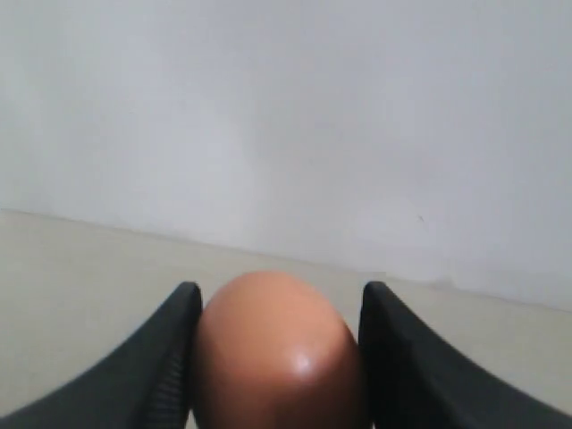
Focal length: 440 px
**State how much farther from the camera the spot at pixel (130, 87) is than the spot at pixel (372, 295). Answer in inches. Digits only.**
15.5

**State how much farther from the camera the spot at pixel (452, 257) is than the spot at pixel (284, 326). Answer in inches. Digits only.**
11.3

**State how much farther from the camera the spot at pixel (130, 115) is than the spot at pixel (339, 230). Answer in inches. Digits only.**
3.3

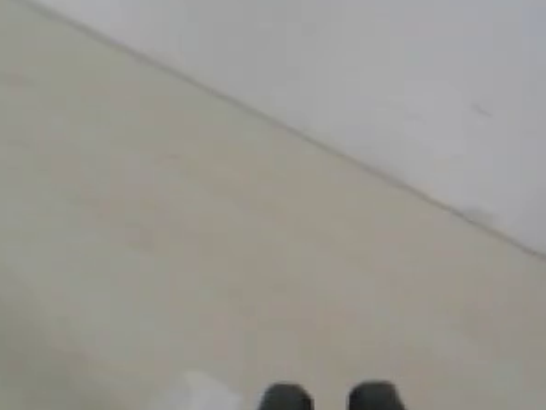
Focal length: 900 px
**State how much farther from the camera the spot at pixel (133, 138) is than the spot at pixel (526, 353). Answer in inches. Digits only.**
3.0

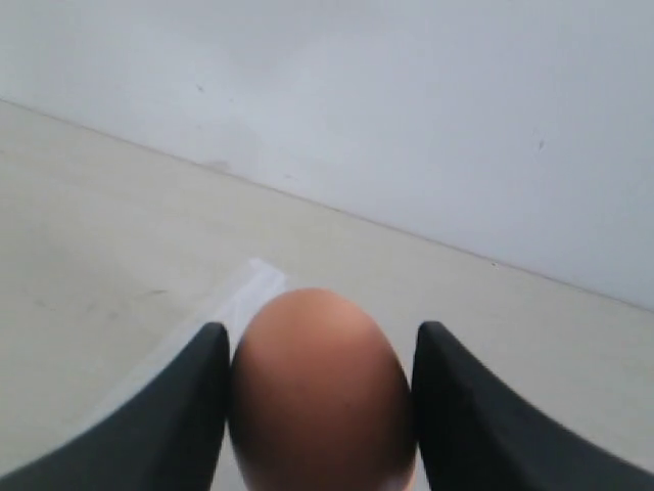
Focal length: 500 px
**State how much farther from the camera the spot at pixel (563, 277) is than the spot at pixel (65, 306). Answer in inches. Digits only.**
3.6

